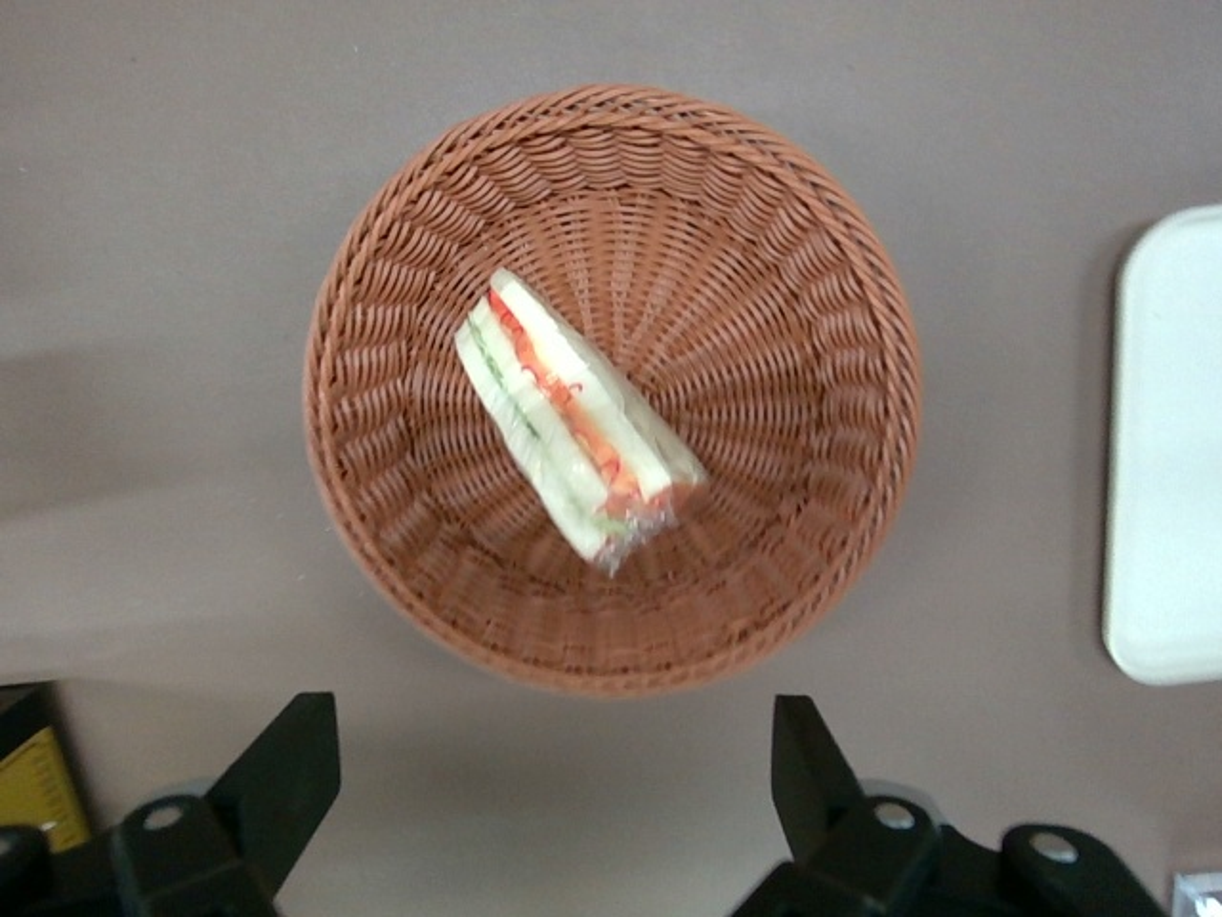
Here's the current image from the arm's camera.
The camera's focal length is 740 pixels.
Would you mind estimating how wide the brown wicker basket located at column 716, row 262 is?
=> ~285 mm
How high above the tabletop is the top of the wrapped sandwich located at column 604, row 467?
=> ~131 mm
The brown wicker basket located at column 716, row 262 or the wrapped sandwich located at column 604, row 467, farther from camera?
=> the brown wicker basket
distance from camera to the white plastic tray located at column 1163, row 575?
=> ~425 mm
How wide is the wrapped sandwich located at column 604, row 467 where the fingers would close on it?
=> ~58 mm
